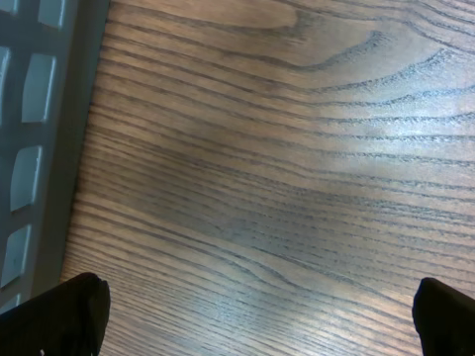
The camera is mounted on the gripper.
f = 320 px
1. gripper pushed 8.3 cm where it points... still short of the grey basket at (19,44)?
No.
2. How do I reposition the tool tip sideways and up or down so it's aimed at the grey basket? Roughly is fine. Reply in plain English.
Needs 8 cm left and 7 cm up to point at the grey basket.
